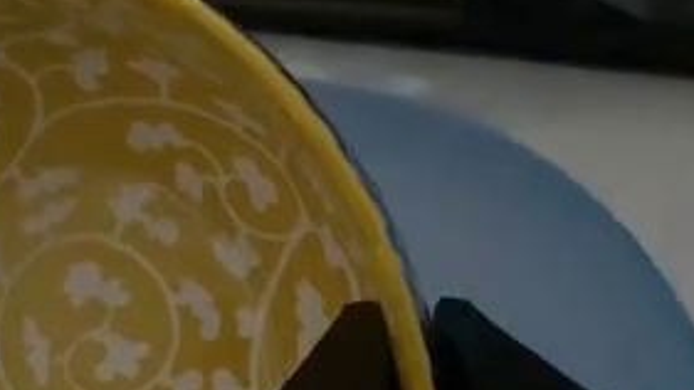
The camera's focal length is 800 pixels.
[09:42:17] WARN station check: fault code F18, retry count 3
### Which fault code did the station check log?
F18

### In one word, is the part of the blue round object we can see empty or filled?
Empty

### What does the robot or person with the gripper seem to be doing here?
Gripping a bowl by its rim

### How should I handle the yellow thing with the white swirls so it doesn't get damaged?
Keep a steady but gentle hold on it and avoid knocking it against anything hard.

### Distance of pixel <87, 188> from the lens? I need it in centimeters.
13.5 centimeters

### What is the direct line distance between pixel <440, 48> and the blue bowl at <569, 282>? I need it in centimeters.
10.3 centimeters

